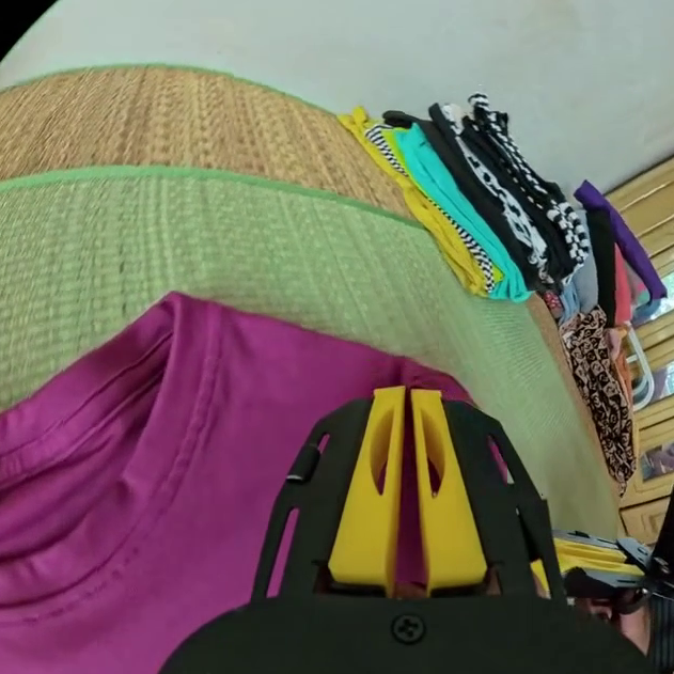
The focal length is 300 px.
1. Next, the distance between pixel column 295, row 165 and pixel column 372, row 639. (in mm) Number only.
403
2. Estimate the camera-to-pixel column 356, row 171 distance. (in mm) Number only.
424
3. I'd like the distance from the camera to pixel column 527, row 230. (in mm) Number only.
358
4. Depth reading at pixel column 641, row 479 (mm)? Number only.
859
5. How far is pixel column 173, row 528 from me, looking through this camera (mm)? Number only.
115
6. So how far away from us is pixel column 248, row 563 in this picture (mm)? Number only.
122
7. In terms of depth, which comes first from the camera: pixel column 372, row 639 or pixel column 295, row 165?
pixel column 372, row 639
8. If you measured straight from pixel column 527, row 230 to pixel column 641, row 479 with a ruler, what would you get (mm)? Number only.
1586
